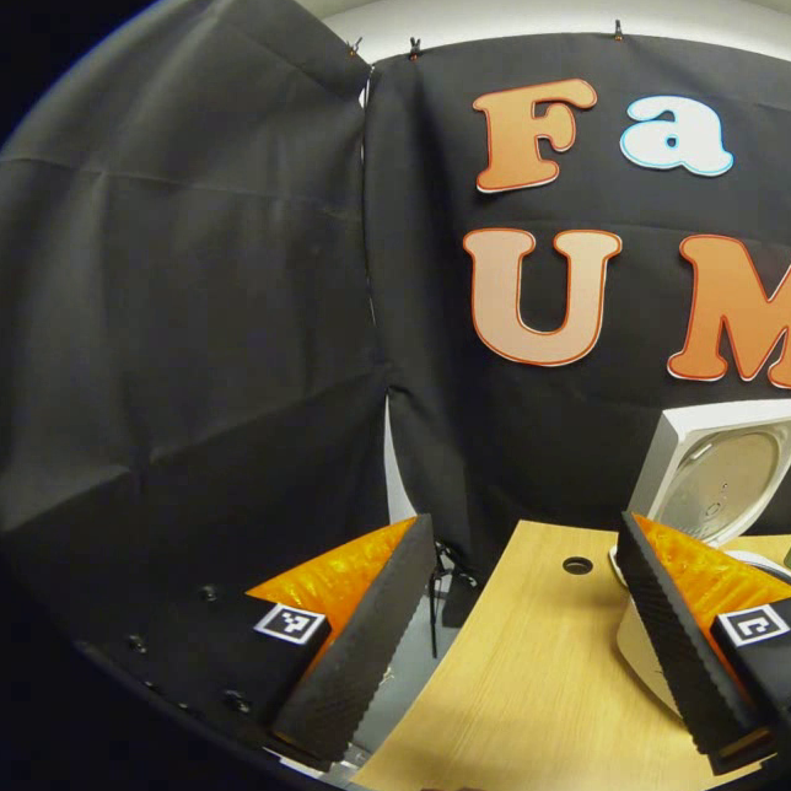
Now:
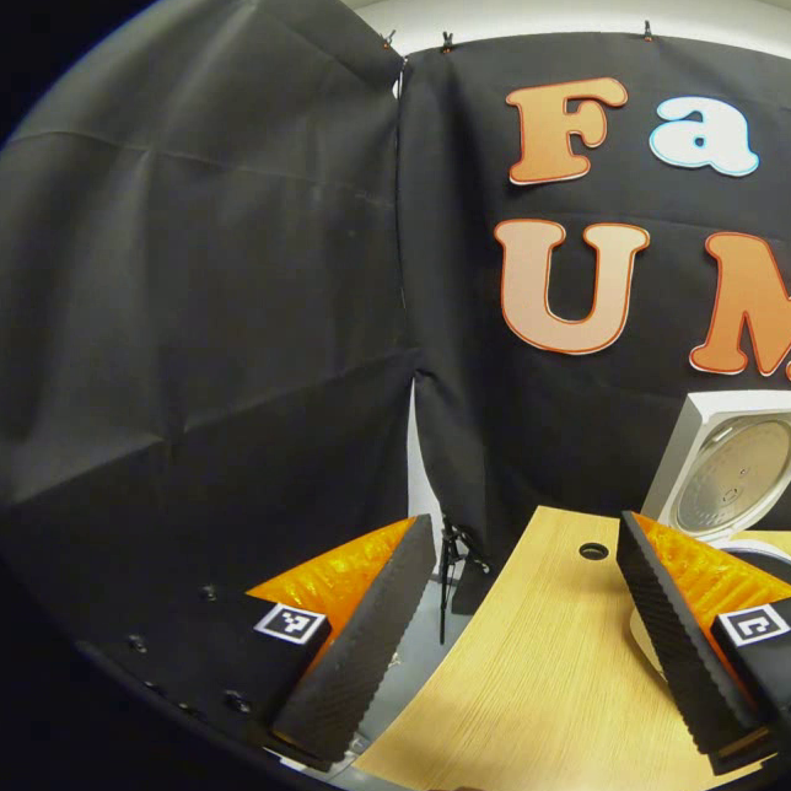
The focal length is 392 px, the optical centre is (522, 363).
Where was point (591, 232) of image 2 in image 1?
[562, 240]
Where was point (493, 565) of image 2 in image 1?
[479, 578]
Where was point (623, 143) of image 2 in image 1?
[593, 146]
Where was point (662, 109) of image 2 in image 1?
[633, 110]
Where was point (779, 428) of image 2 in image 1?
[761, 439]
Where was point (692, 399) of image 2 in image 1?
[668, 417]
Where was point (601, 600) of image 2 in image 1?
[587, 614]
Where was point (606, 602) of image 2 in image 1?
[592, 616]
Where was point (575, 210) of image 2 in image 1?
[545, 217]
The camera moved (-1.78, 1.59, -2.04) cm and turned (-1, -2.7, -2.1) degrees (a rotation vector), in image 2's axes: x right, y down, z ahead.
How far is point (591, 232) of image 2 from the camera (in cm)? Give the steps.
In image 1: (562, 240)
Lens distortion: too large to triangulate
Depth ≈ 75.0 cm
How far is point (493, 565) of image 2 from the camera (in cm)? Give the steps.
In image 1: (479, 578)
Lens distortion: too large to triangulate
Depth ≈ 112.5 cm
